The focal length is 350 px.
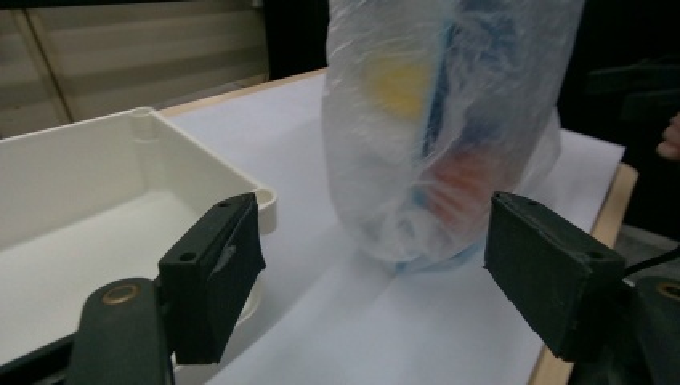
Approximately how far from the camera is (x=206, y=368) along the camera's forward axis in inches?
8.40

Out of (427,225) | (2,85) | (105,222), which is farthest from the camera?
(2,85)

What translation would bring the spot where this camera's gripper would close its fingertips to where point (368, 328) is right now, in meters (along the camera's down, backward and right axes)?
(0.087, -0.129, 0.010)

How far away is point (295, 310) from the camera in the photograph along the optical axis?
0.250 m

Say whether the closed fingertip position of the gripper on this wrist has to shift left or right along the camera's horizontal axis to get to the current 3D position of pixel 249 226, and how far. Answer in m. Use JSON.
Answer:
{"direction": "left", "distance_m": 0.033}

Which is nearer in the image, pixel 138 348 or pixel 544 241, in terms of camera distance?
pixel 138 348

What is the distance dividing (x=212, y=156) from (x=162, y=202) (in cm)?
10.8

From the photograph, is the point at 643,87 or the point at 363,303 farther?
the point at 643,87

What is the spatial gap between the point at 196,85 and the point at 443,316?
5.596 feet

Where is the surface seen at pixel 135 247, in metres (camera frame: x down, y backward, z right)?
(0.045, -0.281, -0.167)

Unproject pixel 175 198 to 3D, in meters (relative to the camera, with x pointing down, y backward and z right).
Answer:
(0.005, -0.330, -0.157)

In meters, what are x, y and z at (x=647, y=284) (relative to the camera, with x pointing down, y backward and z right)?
(0.016, -0.062, 0.055)

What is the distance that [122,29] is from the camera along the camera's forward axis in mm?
1312

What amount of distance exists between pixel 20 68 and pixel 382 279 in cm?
145.6

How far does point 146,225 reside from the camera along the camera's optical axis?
30.3 centimetres

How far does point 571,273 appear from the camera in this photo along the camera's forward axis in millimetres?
67

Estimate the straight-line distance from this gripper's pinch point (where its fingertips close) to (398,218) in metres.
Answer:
0.100

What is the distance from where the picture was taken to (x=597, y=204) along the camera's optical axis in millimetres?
384

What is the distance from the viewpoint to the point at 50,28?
115.3 centimetres

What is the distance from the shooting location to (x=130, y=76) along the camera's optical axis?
4.609ft

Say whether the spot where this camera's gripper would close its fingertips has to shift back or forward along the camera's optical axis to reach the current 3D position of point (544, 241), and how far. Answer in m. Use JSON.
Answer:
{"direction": "back", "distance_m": 0.039}

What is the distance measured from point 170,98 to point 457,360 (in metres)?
1.690

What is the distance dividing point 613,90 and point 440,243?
29.6 cm

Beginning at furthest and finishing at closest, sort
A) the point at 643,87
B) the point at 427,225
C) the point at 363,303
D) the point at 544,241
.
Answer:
the point at 643,87, the point at 363,303, the point at 427,225, the point at 544,241

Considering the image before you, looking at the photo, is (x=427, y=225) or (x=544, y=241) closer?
(x=544, y=241)

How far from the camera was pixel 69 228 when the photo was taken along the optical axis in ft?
0.963

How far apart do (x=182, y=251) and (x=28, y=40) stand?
1521 mm
